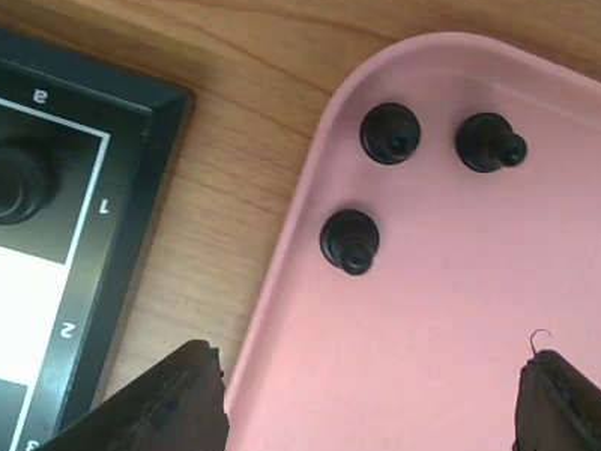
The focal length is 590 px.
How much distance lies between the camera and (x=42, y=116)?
135 mm

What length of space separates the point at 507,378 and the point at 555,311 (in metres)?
0.023

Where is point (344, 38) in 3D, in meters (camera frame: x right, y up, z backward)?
(0.011, 0.048, -0.147)

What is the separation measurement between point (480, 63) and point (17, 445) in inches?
5.78

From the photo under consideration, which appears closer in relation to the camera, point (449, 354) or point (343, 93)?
point (343, 93)

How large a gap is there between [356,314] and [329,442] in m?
0.039

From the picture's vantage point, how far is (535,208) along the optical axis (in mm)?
155

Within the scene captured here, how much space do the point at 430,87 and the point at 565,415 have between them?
0.302ft

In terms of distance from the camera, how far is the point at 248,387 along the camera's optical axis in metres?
0.164

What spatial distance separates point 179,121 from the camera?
0.138 meters

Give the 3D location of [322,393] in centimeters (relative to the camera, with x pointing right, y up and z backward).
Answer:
(0.6, -4.6, -16.8)

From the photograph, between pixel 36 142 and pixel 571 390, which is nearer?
pixel 571 390

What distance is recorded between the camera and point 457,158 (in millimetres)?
151

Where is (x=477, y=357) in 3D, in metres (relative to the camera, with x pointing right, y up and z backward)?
(0.050, -0.037, -0.166)

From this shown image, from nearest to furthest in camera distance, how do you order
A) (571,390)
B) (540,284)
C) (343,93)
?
(571,390), (343,93), (540,284)

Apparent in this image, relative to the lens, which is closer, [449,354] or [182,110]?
[182,110]

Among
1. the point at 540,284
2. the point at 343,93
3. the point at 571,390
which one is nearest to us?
the point at 571,390

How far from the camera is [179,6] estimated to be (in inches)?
5.70

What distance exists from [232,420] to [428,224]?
7.4cm

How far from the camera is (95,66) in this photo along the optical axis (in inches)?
5.26

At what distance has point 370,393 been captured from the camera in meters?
0.168

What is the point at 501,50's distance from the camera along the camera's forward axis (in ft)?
0.439

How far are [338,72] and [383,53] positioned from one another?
0.059ft
